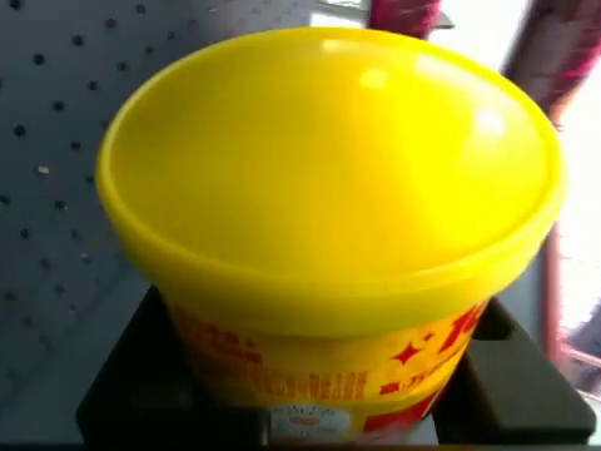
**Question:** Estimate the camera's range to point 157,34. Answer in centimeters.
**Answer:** ~27.9 cm.

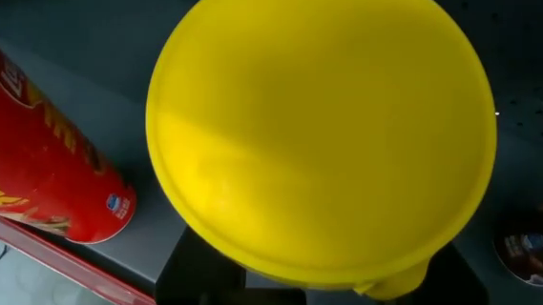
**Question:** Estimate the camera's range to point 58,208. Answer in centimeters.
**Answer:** ~18.9 cm.

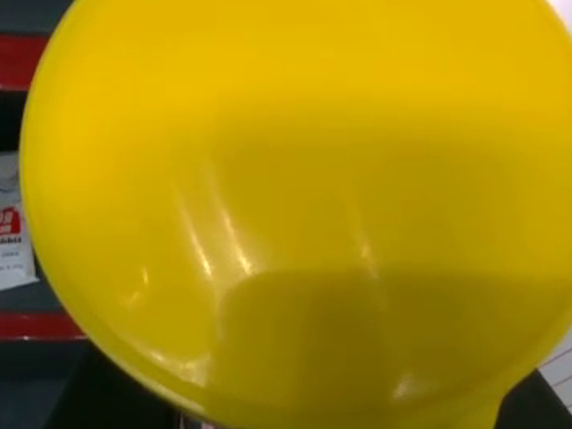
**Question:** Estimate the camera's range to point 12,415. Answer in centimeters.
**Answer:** ~96.7 cm.

